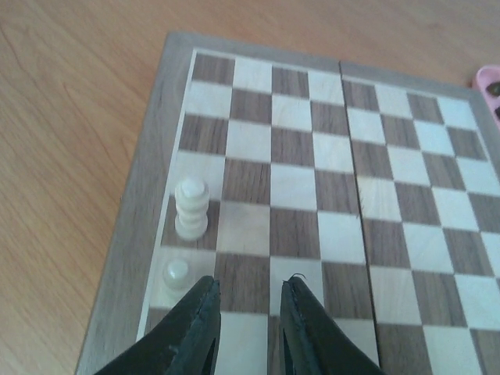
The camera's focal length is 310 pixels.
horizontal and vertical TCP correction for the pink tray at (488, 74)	Right: 25.1 cm / up: 3.9 cm
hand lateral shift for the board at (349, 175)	Right: 6.4 cm
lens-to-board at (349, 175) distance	20.6 cm
